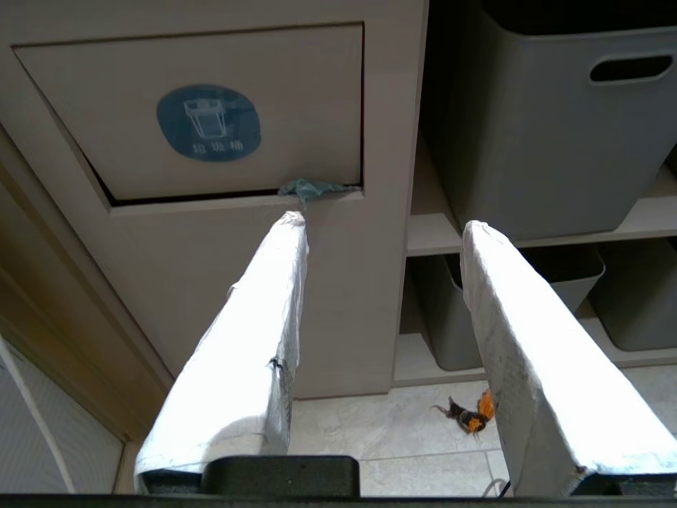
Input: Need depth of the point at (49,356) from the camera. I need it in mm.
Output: 615 mm.
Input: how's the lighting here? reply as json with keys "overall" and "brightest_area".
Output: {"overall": "dim", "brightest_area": "the white gripper fingers"}
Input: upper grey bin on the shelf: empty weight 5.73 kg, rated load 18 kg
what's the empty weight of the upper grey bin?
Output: the upper grey bin weighs 5.73 kg when empty.
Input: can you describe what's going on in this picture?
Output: two white-wrapped gripper fingers reach toward a pale cabinet with a tilted flap that has a blue trash can sticker on it, and a bit of teal material is caught at the flap's lower edge. to the right there are shelves holding grey bins. a small dark and orange object lies on the tiled floor below.
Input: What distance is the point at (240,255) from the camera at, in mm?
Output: 611 mm.
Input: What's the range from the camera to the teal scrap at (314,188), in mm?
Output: 530 mm.
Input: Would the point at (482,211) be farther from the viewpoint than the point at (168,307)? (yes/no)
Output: No.
